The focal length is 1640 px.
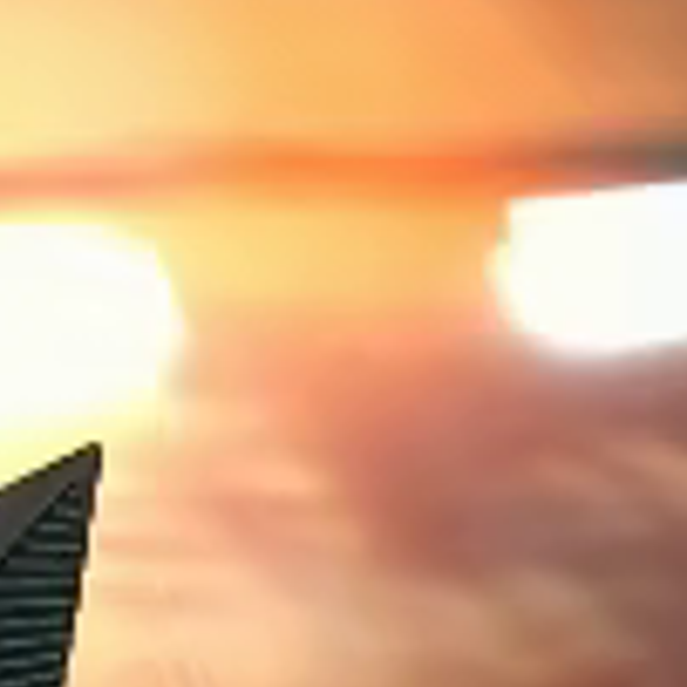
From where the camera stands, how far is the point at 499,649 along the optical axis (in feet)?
1.758

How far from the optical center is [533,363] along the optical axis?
0.578m

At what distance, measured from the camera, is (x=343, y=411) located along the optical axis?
1.717ft

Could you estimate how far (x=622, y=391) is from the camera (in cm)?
60.1

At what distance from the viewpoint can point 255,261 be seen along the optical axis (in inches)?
20.37

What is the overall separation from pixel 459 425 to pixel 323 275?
70 mm

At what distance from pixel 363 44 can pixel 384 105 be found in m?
0.023

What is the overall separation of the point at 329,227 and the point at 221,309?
54 mm

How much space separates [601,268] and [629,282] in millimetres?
15

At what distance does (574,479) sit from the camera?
0.575 m

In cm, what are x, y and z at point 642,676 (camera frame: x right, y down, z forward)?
(10.4, 11.6, 57.0)

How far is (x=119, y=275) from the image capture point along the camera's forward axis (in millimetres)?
487

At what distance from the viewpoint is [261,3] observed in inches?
21.44

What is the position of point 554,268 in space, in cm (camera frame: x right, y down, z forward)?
(7.7, -2.7, 59.7)

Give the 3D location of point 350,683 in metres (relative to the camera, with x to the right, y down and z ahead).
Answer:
(0.002, 0.102, 0.499)

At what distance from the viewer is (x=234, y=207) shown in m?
0.518

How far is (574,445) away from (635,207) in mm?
109

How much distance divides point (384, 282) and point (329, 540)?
0.092 m
